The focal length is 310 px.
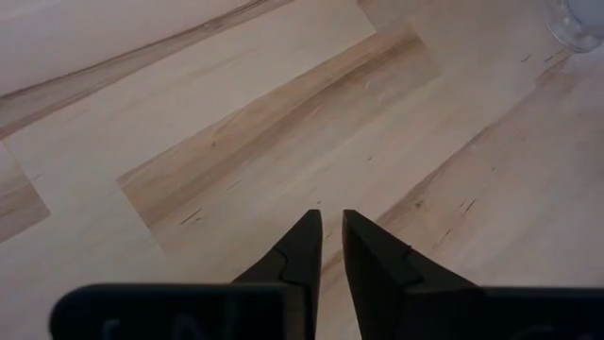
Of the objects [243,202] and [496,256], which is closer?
[243,202]

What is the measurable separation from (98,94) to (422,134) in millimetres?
183

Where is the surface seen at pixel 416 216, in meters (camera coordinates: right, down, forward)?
(0.067, 0.026, 0.181)

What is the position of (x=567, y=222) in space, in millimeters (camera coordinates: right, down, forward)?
(182, 34, 208)

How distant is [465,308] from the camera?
0.123 feet

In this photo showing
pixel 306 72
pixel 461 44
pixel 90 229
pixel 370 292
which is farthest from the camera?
pixel 461 44

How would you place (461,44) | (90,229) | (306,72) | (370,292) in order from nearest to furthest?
(370,292), (90,229), (306,72), (461,44)

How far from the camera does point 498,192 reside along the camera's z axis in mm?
199

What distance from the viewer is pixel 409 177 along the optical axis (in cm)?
18.5

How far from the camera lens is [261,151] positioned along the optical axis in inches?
6.50

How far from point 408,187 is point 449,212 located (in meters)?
0.03

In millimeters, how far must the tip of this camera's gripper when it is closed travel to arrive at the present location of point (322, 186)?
62

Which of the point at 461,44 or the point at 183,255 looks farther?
the point at 461,44

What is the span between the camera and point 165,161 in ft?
0.50

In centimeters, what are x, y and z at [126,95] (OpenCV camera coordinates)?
(-8.9, -3.9, 15.3)

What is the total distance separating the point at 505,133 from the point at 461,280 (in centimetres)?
19.2

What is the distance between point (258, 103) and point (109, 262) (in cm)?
10.6

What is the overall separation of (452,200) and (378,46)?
0.359ft

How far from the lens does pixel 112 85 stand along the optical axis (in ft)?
0.50

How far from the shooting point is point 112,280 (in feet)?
0.44

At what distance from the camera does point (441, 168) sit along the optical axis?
192 mm

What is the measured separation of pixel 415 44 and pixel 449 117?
5.5 cm

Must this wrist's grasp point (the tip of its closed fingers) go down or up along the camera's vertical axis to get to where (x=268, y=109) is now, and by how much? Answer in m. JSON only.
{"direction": "up", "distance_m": 0.055}

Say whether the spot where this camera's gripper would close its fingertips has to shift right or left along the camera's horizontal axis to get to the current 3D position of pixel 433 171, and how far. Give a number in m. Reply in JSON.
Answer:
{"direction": "right", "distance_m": 0.071}

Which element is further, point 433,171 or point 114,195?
point 433,171

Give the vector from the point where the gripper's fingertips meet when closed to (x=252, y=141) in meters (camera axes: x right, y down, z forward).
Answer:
(-0.038, -0.036, 0.055)

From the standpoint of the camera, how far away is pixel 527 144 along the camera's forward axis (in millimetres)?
214
